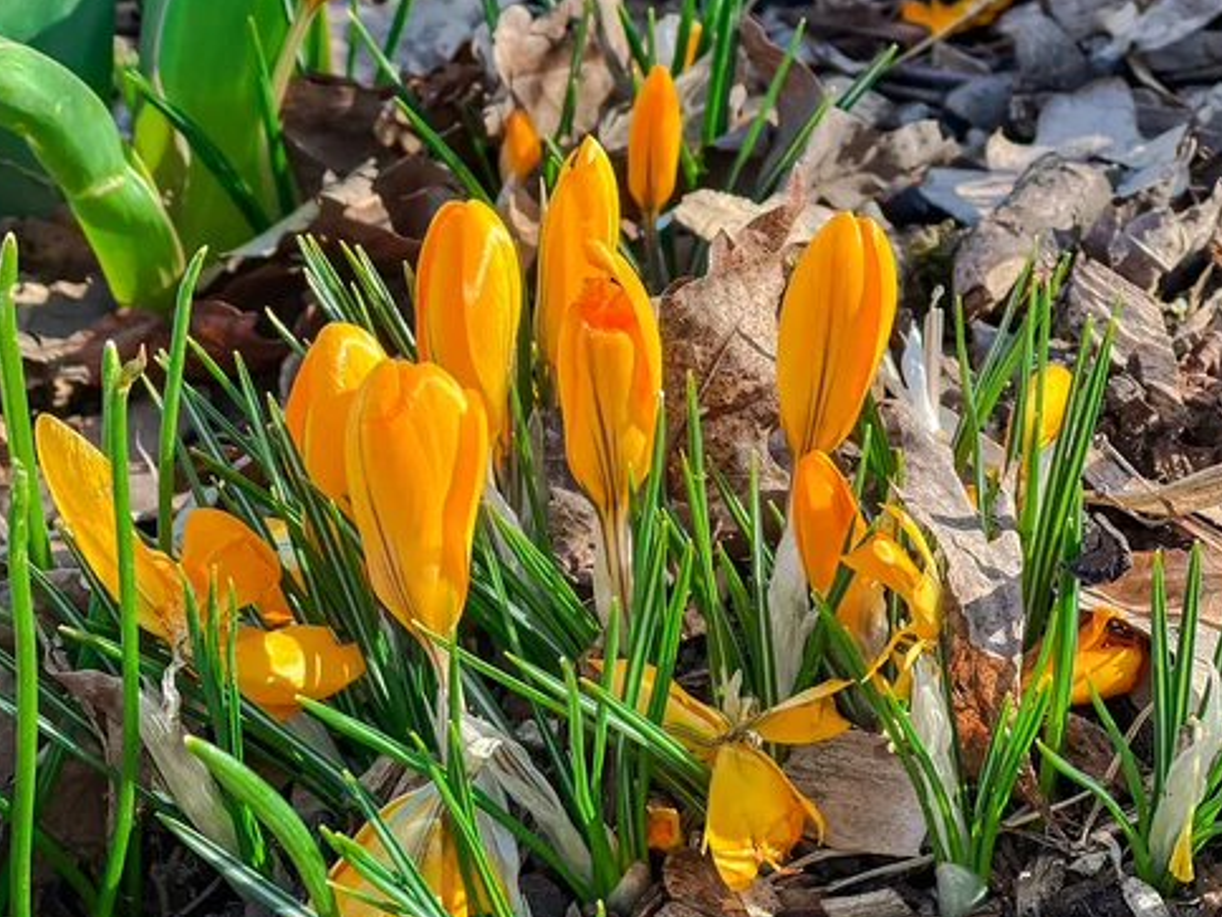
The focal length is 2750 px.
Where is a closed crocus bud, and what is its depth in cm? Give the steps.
Pixel: (417, 488)
Opposite edges: (412, 365), (430, 630)
Span in pixels = √((430 - 412)² + (630 - 365)²) = 266 px
Real span ≈ 3.4 cm
Depth = focal length × real span / span in pixels = 2750 × 3.4 / 266 = 35.2 cm
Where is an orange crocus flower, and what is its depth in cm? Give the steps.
Pixel: (200, 569)
Opposite edges: (36, 438), (337, 690)
Span in pixels = √((337 - 36)² + (690 - 438)²) = 393 px
Real span ≈ 5.6 cm
Depth = focal length × real span / span in pixels = 2750 × 5.6 / 393 = 39.2 cm
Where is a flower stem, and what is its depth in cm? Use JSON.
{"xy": [291, 51], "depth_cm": 55.1}
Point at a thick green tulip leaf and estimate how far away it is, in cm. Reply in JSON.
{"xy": [64, 152], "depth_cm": 51.8}
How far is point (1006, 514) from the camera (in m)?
0.41
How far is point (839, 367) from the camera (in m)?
0.39
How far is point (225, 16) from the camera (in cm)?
55.8
